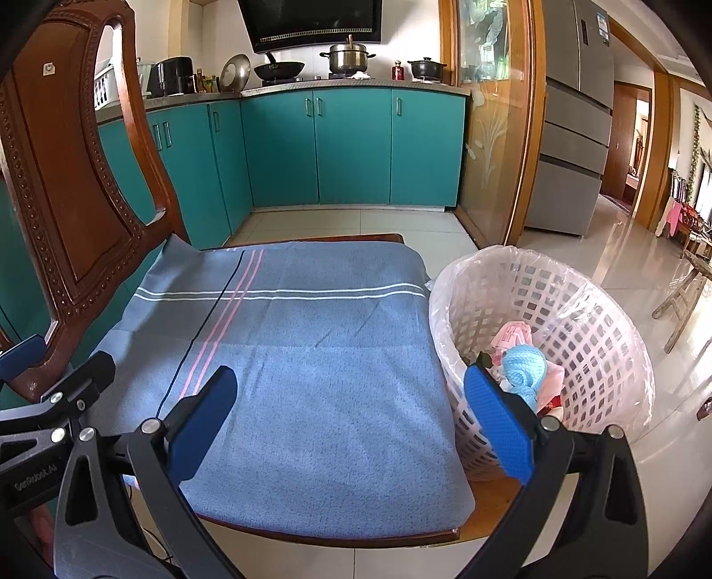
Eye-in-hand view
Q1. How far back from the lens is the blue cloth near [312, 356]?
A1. 10.3 inches

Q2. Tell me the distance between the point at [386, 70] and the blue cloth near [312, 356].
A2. 77.6 inches

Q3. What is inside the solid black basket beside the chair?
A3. The basket is white with holes, not solid black; it holds pink and light blue items.

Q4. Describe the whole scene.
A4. A wooden chair with a blue cloth over its seat stands in front of a kitchen with teal cabinets and pots and pans on the counter. A white perforated basket with a clear plastic liner sits to the right, with some pink and light blue items inside. Farther back on the right are a gray refrigerator and a shiny tiled floor leading to other parts of the home.

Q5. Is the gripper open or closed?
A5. The gripper is open, with its blue-padded fingers spread apart.

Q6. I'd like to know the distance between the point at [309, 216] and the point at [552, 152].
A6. 60.0 inches

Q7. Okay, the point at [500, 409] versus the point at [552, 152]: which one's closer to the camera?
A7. the point at [500, 409]

